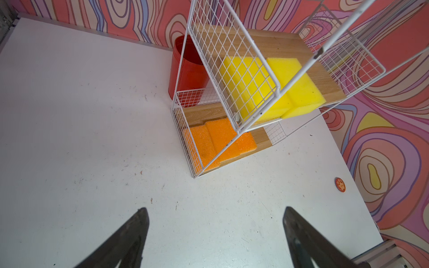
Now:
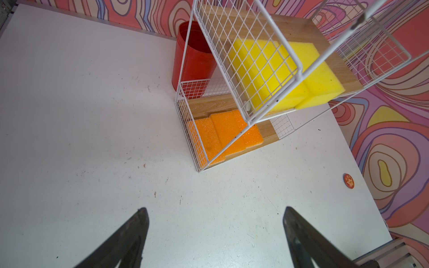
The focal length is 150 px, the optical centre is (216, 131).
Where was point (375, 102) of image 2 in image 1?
[363, 108]
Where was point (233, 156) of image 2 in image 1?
[228, 162]
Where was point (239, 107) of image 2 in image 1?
[229, 118]
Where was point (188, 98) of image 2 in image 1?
[184, 106]
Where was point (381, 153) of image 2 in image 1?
[370, 157]
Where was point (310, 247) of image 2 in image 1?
on the gripper
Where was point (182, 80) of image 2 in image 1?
[178, 89]
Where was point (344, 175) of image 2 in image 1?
[336, 179]
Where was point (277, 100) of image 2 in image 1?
[261, 113]
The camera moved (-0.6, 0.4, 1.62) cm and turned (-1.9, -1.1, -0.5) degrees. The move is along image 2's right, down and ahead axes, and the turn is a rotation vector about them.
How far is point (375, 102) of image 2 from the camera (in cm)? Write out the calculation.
Match in image 1: (363, 108)
Lens distortion: small
Corrected for the turn = (363, 108) rotated by (1.9, 1.1, 0.5) degrees = (370, 104)
Disparity in x = 370 - 375 = -5 px, too small to triangulate
Depth by eye ≈ 61.7 cm
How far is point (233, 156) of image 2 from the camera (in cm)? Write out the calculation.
Match in image 1: (228, 162)
Lens distortion: small
Corrected for the turn = (228, 162) rotated by (1.9, 1.1, 0.5) degrees = (231, 157)
Disparity in x = 231 - 233 = -2 px, too small to triangulate
Depth by eye ≈ 41.3 cm
